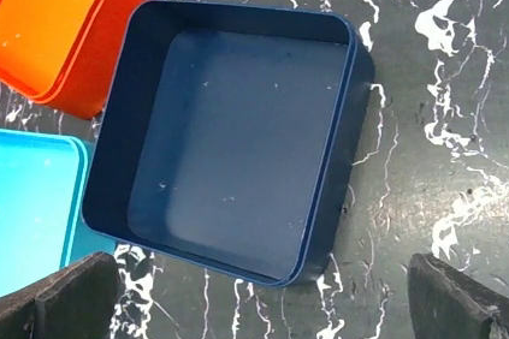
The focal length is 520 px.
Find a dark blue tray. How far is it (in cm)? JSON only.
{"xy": [237, 107], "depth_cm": 41.9}
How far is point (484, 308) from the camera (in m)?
0.098
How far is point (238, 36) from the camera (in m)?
0.425
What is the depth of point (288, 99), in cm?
40.4
